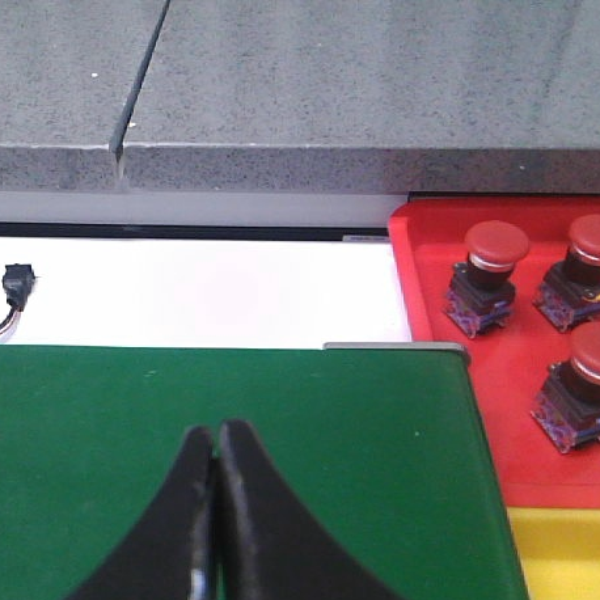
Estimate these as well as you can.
1. If the connector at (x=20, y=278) stays put and the red button at (x=499, y=243) is nudged so they separate, which way is the red button at (x=499, y=243) nudged, right or left, as the camera sees it?
right
2. Which vertical line of a 3x3 composition grid lies closer to the connector: left or right?
left
3. To separate the red button at (x=499, y=243) from the gripper, is it good advice to move the red button at (x=499, y=243) toward the camera image's left?
no
